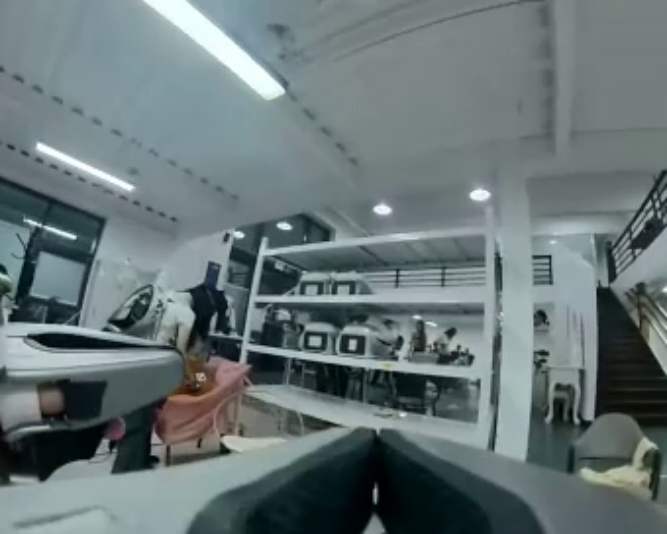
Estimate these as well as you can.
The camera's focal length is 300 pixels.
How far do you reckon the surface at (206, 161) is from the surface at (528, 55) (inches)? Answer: approx. 121.9 in
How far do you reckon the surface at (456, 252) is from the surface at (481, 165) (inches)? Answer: approx. 37.4 in
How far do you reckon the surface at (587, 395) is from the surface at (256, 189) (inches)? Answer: approx. 191.5 in
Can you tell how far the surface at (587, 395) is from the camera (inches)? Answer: approx. 103.7 in
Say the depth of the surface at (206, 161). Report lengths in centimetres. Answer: approx. 311.8 cm
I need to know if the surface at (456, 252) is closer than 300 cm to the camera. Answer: yes
